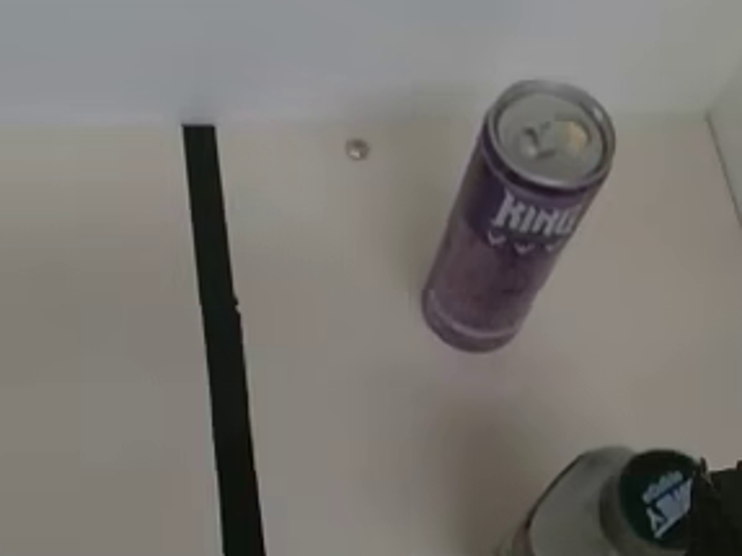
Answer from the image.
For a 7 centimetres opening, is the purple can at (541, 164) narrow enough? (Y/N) Y
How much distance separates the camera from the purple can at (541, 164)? The camera is 41.3 centimetres from the purple can at (541, 164).
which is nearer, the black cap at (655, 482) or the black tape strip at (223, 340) The black cap, by the look of it.
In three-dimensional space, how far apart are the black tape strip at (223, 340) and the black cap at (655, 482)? About 26.0 centimetres, straight-line.
